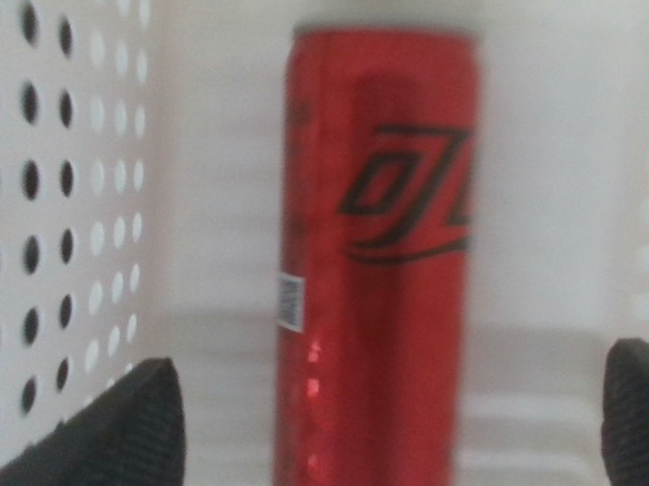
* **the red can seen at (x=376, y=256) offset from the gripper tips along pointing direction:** 0.06 metres
